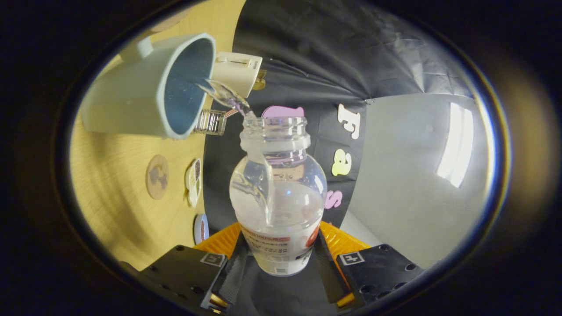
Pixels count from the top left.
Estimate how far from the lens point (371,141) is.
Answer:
1.314 m.
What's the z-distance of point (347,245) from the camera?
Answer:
0.083 m.
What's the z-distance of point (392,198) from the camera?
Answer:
1.059 m.
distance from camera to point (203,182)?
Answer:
0.699 m.
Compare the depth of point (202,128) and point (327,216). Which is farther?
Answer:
Point (327,216).
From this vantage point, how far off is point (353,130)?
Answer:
1.275 m.
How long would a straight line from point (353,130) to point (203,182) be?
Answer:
1.362 m.
